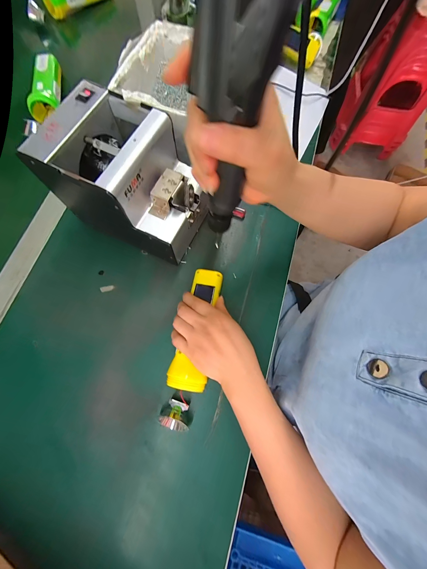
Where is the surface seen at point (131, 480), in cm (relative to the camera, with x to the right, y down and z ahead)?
(-10.3, 24.4, 27.3)

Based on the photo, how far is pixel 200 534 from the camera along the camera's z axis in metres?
0.26

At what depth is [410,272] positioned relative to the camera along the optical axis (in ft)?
0.60

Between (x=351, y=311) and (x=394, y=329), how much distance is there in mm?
36

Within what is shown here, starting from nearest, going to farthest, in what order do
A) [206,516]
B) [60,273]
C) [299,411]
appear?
[299,411] < [206,516] < [60,273]

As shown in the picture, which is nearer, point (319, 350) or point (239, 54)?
point (239, 54)

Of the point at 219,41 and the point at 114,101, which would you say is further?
the point at 114,101

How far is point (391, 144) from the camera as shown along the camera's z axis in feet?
4.20

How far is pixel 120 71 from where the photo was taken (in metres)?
0.34

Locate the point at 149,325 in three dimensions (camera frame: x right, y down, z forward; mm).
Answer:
(-98, 62, 333)

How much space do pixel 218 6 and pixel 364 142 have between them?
1668 millimetres

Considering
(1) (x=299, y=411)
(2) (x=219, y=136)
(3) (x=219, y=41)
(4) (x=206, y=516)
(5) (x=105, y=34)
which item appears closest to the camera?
(3) (x=219, y=41)

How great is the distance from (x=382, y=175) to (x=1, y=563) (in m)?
2.06

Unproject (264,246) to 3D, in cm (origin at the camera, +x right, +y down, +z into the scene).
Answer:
(8.8, -6.7, 38.0)

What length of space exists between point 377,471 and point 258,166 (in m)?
0.22

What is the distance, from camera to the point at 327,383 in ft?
0.65

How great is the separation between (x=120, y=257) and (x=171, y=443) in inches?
11.04

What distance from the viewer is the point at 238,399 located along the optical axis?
0.25 m

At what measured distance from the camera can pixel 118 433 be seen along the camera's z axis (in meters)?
0.29

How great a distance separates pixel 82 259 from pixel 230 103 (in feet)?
1.04

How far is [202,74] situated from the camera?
0.12 meters

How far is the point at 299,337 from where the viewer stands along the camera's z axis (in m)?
0.32

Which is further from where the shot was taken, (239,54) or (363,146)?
(363,146)
